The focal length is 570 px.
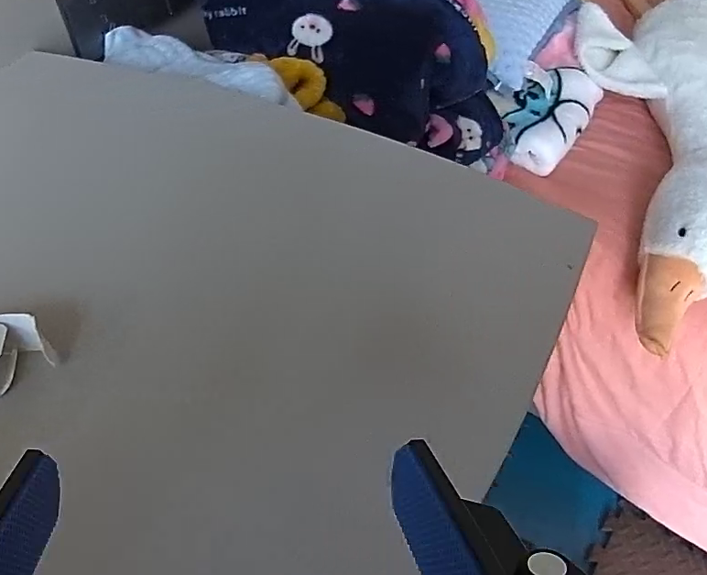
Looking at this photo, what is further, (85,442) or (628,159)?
(628,159)

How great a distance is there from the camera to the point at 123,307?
24.8 cm

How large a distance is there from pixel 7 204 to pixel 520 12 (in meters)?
0.729

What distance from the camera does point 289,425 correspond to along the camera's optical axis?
21.4 centimetres

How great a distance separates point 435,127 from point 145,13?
331 mm

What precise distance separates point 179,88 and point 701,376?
68.0 cm

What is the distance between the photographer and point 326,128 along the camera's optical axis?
0.330 metres

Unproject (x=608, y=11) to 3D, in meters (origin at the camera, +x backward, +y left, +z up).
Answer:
(-1.086, -0.617, 0.616)

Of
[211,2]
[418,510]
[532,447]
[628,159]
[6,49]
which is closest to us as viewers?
[418,510]

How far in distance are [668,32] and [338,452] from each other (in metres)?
0.923

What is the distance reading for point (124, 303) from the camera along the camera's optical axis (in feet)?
0.818

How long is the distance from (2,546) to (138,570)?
118mm

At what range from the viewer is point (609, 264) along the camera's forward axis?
65.0 centimetres

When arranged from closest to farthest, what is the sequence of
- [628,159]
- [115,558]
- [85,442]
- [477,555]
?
[477,555] < [115,558] < [85,442] < [628,159]

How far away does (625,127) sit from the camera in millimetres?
794

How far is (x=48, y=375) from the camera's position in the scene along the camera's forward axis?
0.223m

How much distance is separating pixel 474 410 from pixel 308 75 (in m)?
0.349

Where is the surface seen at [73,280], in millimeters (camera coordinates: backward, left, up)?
(-258, 140, 5)

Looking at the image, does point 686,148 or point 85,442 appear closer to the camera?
point 85,442

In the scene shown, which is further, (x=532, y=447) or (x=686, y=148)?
(x=532, y=447)

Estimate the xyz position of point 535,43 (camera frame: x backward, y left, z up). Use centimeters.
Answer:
(-72.8, -27.6, 34.3)

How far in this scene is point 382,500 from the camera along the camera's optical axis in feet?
0.644

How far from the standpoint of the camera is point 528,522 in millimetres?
894
